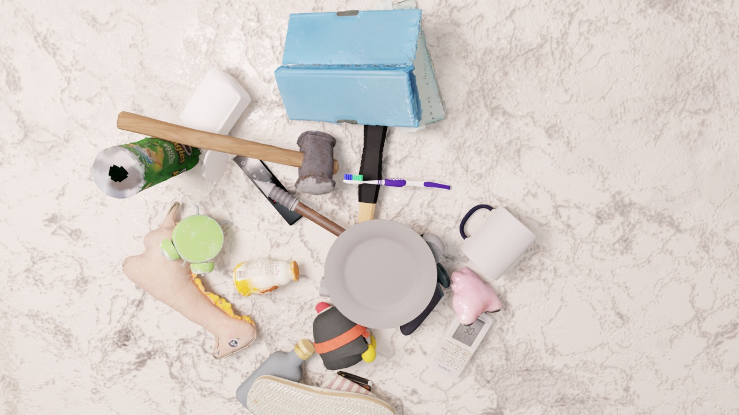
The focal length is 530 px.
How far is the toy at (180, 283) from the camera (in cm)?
92.2
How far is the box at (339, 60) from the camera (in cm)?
78.5
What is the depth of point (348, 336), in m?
0.858
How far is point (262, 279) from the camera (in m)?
0.876
